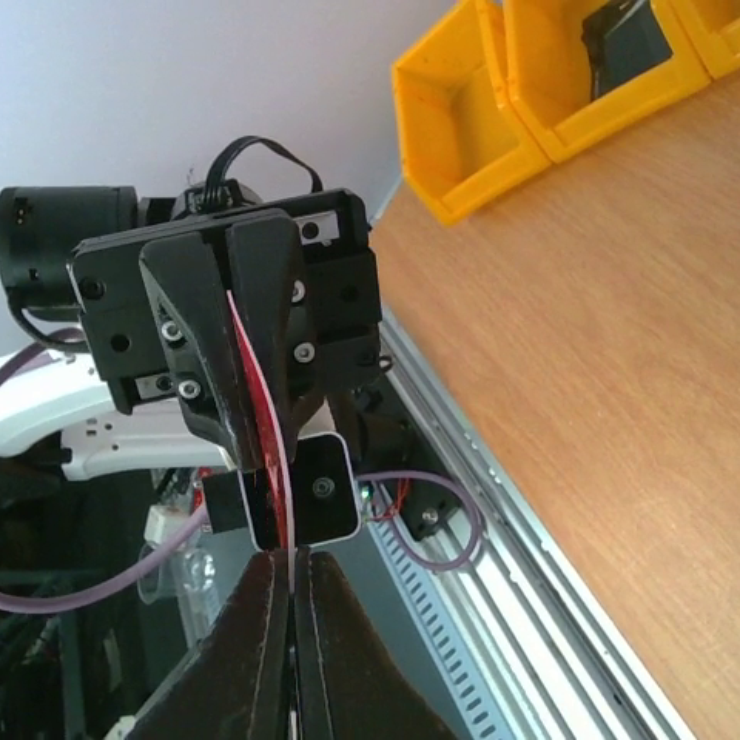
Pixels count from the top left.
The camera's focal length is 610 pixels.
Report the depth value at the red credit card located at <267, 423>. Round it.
Around 14 centimeters
